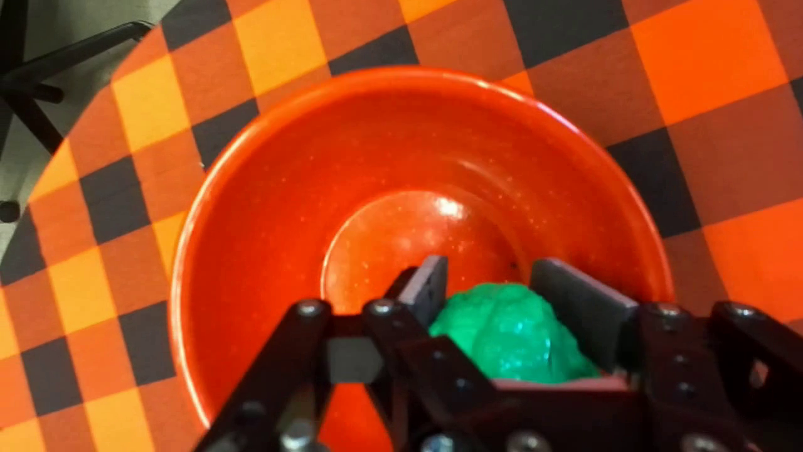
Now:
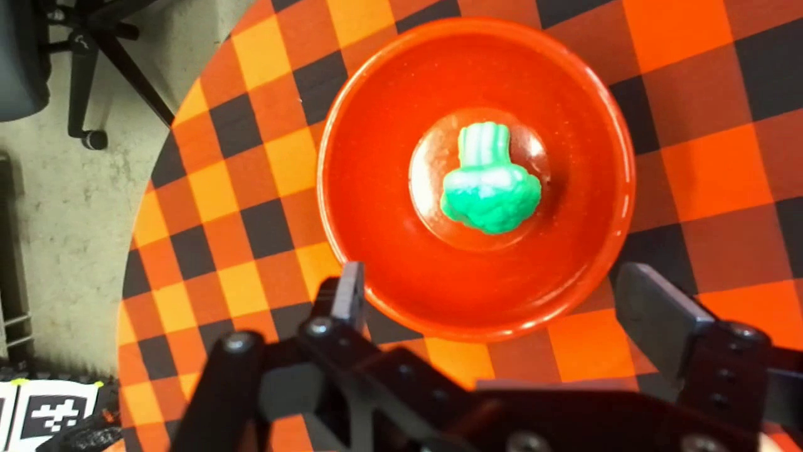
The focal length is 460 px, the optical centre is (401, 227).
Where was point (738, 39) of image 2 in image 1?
[794, 79]
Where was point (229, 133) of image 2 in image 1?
[105, 209]
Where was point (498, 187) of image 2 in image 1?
moved
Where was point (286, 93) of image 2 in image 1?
[182, 156]
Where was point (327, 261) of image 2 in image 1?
hidden
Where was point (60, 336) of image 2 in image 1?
out of view
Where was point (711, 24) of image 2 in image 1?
[756, 58]
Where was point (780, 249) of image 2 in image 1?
out of view
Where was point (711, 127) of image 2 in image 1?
[770, 196]
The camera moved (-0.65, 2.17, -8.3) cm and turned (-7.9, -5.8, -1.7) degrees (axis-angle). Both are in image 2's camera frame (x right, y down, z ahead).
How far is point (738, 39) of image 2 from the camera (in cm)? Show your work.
Match in image 1: (794, 79)
Lens distortion: small
Corrected for the turn = (794, 79) rotated by (7.9, 5.8, 1.7) degrees = (916, 0)
Disparity in x = 916 − 738 = 178 px
Pixels from centre = 916 − 401 = 515 px
Depth = (focal length × move right − pixels from centre × move ahead) / disparity = (460 × (-0.65) − 515 × (-8.3)) / 178 = (-299 − (-4274.5)) / 178 = 3975.5 / 178 = 22.3 cm
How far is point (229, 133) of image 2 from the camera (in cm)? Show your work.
Match in image 1: (105, 209)
Lens distortion: small
Corrected for the turn = (105, 209) rotated by (7.9, 5.8, 1.7) degrees = (165, 140)
Disparity in x = 165 − 229 = -64 px
Pixels from centre = 165 − 401 = -236 px
Depth = (focal length × move right − pixels from centre × move ahead) / disparity = (460 × (-0.65) − (-236) × (-8.3)) / (-64) = (-299 − 1958.8) / (-64) = -2257.8 / (-64) = 35.3 cm
